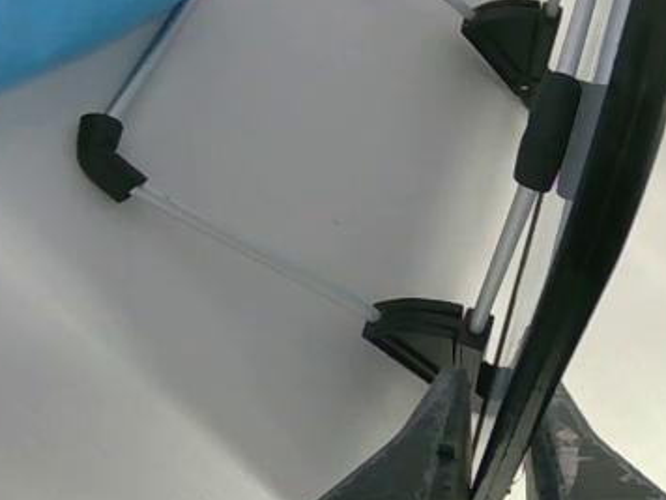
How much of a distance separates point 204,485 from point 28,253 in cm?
7.7

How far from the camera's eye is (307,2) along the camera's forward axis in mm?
311

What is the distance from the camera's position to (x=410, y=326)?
0.918ft

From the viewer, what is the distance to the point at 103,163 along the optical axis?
24.4 centimetres

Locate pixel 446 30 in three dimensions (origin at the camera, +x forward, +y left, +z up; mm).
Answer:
(353, -50, 95)

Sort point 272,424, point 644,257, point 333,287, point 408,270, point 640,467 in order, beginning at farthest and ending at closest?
point 644,257
point 640,467
point 408,270
point 333,287
point 272,424

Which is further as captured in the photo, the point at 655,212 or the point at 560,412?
the point at 655,212

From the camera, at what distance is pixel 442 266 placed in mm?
311

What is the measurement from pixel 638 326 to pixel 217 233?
0.22 m

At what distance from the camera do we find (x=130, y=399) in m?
0.23

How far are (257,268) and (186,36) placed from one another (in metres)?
0.08

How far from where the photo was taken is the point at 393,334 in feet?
0.92

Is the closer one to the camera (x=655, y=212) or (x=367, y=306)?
(x=367, y=306)

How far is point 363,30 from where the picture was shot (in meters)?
0.32

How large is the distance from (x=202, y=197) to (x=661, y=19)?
20.1cm

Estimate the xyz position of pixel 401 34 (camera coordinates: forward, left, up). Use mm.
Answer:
(335, -29, 88)

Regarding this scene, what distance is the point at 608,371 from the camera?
354mm

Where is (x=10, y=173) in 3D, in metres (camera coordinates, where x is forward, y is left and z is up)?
(0.232, 0.081, 0.020)

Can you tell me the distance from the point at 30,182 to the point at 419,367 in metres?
0.13

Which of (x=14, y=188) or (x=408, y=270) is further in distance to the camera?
(x=408, y=270)

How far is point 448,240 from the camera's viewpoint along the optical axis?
31.7 centimetres

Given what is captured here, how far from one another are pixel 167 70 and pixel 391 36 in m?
0.10

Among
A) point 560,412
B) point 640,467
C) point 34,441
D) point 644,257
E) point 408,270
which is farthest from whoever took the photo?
point 644,257
